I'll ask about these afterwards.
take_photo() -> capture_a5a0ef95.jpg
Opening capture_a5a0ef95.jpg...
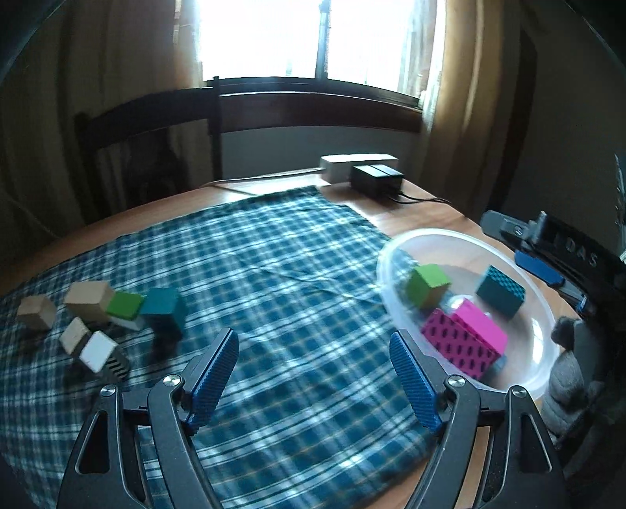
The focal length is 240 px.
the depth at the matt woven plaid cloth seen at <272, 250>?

26.7 cm

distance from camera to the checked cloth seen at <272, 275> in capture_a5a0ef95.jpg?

23.7 cm

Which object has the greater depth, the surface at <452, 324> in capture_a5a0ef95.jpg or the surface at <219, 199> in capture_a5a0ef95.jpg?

the surface at <219, 199> in capture_a5a0ef95.jpg

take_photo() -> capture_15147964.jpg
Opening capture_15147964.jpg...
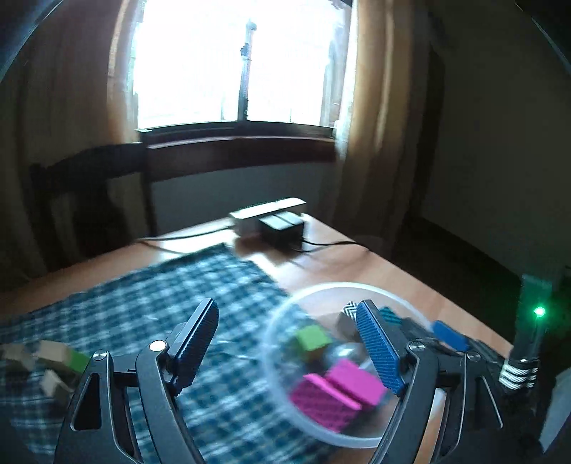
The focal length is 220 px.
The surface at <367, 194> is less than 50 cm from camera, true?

no

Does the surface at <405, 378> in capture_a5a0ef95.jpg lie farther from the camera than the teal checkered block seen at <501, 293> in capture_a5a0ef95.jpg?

no

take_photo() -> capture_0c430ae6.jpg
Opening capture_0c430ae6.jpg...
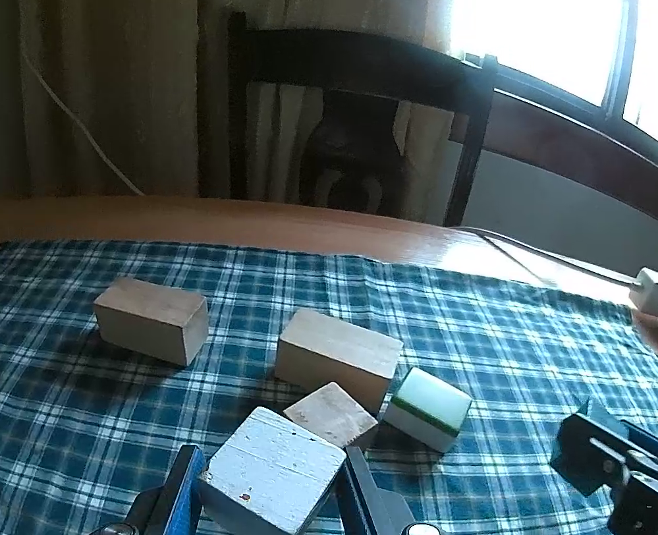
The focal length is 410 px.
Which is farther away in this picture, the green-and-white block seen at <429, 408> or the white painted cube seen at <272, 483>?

the green-and-white block

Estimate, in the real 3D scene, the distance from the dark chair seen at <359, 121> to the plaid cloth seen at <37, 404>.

55.9 cm

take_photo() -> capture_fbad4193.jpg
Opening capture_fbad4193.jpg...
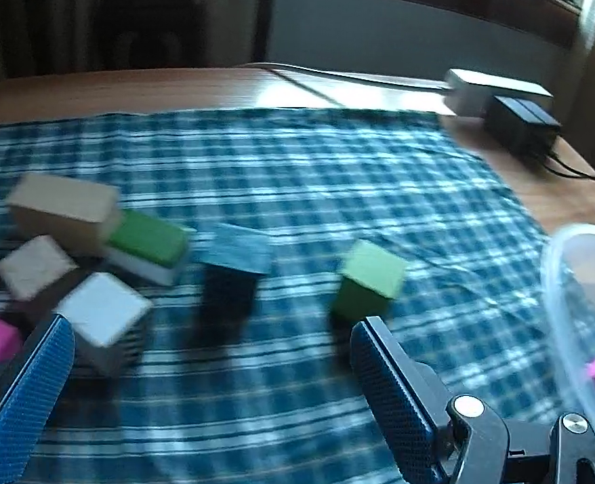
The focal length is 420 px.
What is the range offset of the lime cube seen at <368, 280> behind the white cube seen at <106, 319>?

4.5 cm

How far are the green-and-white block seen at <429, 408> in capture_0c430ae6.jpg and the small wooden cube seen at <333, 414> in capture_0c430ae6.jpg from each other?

5.3 cm

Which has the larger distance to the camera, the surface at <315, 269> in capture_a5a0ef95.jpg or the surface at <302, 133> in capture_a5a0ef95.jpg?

the surface at <302, 133> in capture_a5a0ef95.jpg

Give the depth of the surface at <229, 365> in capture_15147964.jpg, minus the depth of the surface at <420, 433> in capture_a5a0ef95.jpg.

9.1 cm

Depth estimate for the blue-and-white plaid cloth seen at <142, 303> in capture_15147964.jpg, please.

26.2 cm

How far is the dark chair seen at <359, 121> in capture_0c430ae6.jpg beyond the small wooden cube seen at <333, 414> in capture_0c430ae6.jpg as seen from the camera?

43.3 cm

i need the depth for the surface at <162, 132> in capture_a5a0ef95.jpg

46.2 cm

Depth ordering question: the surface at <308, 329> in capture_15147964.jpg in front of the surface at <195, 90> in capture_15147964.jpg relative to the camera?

yes

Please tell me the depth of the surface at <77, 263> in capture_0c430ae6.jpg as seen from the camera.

27.8 cm

